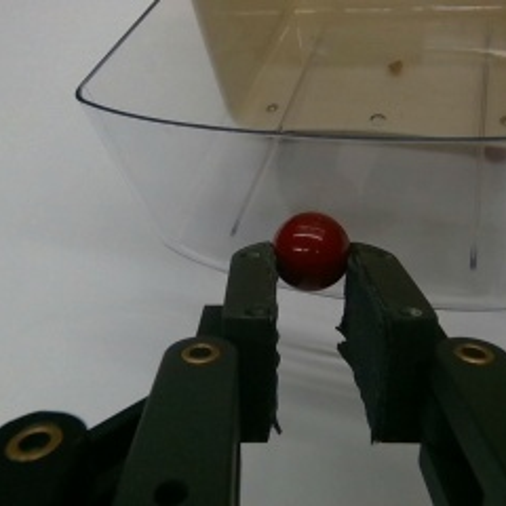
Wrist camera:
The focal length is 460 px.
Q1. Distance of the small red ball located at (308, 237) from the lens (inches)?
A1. 4.0 inches

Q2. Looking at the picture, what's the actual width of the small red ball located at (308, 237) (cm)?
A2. 1.7 centimeters

